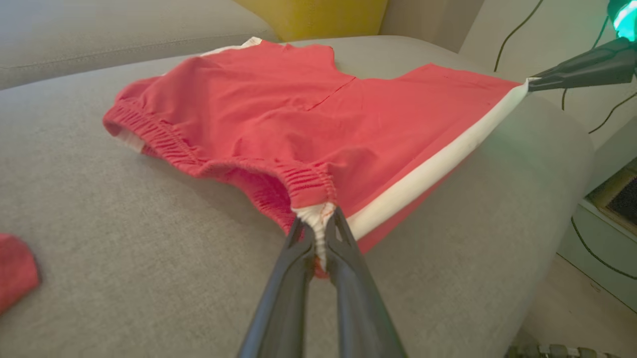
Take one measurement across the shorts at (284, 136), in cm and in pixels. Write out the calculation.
True span: about 23.6 cm
Edges: (112, 105), (454, 168)
Span in pixels = sqrt((454 - 112)^2 + (168 - 105)^2) = 348 px
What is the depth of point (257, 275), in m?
0.144
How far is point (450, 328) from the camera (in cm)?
15.7
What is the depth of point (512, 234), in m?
0.218
